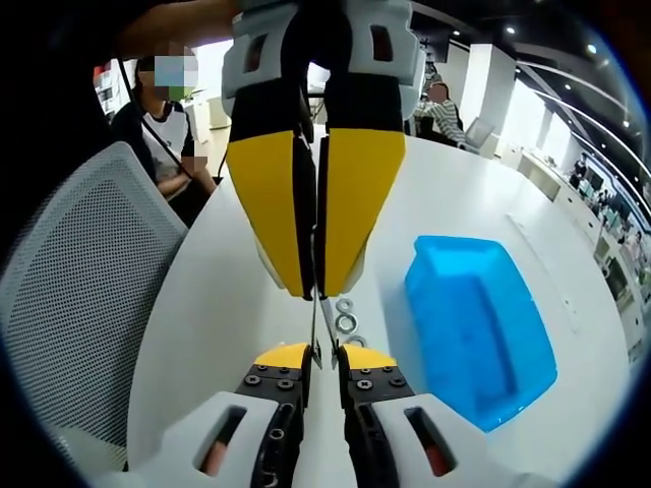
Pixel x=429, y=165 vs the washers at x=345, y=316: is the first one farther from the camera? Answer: Yes.
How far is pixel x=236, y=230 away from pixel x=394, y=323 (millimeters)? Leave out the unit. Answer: 203
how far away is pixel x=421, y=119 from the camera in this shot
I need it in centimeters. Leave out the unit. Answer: 182.7
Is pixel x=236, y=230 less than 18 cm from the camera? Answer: No.
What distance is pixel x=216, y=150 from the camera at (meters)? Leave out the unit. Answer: 2.367
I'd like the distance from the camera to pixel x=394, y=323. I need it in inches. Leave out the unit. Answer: 6.8
